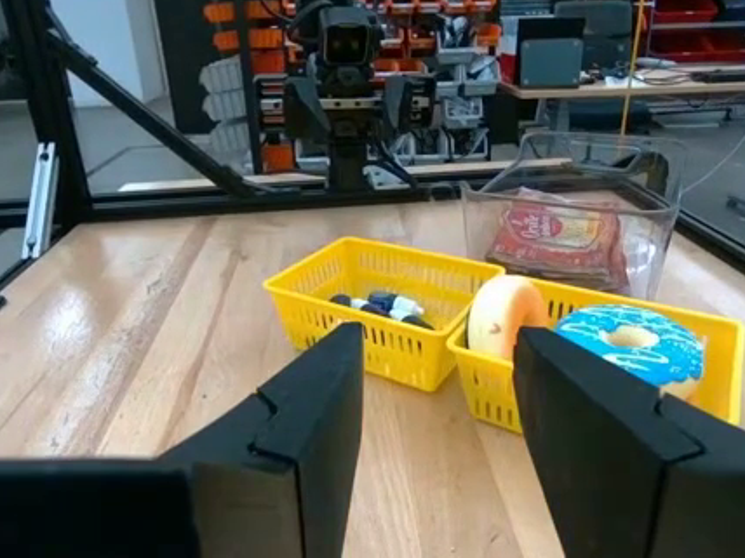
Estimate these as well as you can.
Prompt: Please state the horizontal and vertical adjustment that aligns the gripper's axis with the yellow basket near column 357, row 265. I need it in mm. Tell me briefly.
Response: Shift 32 mm left and 131 mm down.

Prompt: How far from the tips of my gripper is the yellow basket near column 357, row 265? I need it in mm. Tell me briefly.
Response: Close to 385 mm.

